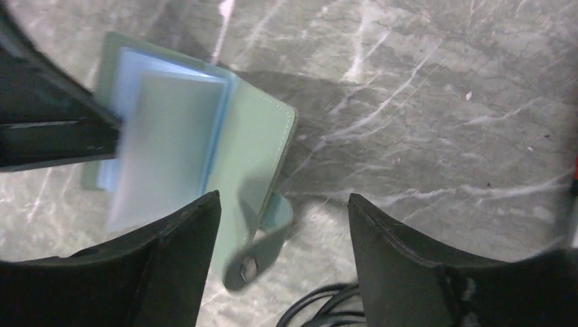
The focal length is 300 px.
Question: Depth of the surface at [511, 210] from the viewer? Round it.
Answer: About 14 centimeters

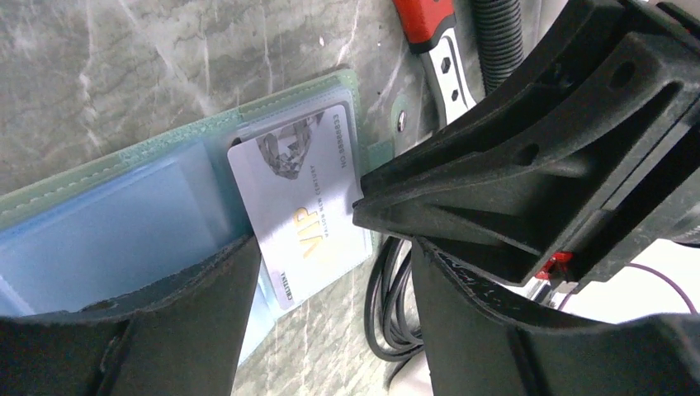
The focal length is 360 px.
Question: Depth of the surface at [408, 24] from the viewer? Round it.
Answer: About 17 centimeters

